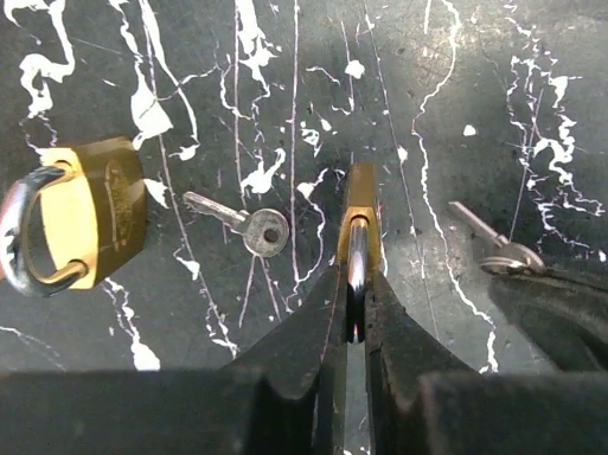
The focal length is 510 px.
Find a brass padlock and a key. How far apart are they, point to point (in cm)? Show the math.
Brass padlock: at (89, 185), depth ≈ 16.2 cm
Key: at (263, 226), depth ≈ 20.4 cm
Gap in the image plane ≈ 5.0 cm
Depth gap = 20.4 - 16.2 = 4.2 cm
Distance = √(gap in the image plane² + depth gap²) = √(5.0² + 4.2²) = 6.5 cm
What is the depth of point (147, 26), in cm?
18.7
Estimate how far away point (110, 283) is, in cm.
21.2
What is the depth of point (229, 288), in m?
0.212
